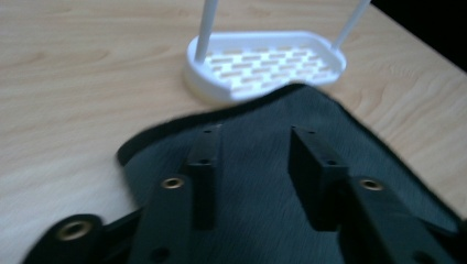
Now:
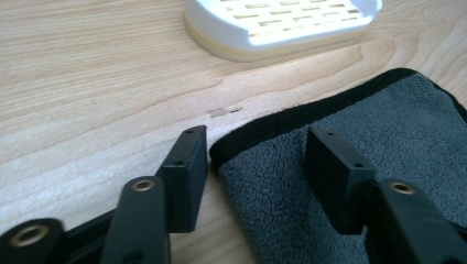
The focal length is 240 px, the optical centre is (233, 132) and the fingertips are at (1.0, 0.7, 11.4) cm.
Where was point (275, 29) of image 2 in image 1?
[255, 85]
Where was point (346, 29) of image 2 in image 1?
[316, 84]
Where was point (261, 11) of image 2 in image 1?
[245, 70]
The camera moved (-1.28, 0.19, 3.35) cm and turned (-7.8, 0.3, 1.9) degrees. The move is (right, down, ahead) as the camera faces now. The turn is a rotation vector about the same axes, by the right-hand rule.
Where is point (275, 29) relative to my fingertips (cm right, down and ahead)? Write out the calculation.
Match in image 1: (255, 85)
Lens distortion: small
Corrected for the turn = (255, 85) rotated by (7.8, -0.3, -1.9) degrees = (252, 49)
Disparity in x = 252 - 275 = -23 px
Pixels from centre = 252 - 233 = 19 px
Depth = (focal length · move right - pixels from centre · move ahead) / disparity = (240 · (-1.28) - 19 · 3.35) / (-23) = (-307.2 - 63.65) / (-23) = -370.85 / (-23) = 16.1 cm
Right of the camera = (x - centre x) · depth / focal length = (275 - 233) · 16.1 / 240 = 2.8 cm
Down from the camera = (y - centre y) · depth / focal length = (29 - 132) · 16.1 / 240 = -6.9 cm
Offset = (right, down, depth) - fingertips = (2.8, -6.9, 16.1) - (1.0, 0.7, 11.4) = (1.8, -7.6, 4.7) cm
Between the fingers? no
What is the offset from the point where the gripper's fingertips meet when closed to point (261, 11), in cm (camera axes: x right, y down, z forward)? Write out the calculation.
Match in image 1: (245, 70)
Lens distortion: small
Corrected for the turn = (245, 70) rotated by (7.8, -0.3, -1.9) degrees = (242, 33)
Disparity in y = 33 - 11 = 22 px
Pixels from centre = 33 - 132 = -99 px
Depth = (focal length · move down - pixels from centre · move ahead) / disparity = (240 · 0.19 - (-99) · 3.35) / 22 = (45.6 - (-331.65)) / 22 = 377.25 / 22 = 17.1 cm
Right of the camera = (x - centre x) · depth / focal length = (261 - 233) · 17.1 / 240 = 2.0 cm
Down from the camera = (y - centre y) · depth / focal length = (11 - 132) · 17.1 / 240 = -8.6 cm
Offset = (right, down, depth) - fingertips = (2.0, -8.6, 17.1) - (1.0, 0.7, 11.4) = (1.0, -9.3, 5.7) cm
Between the fingers? no
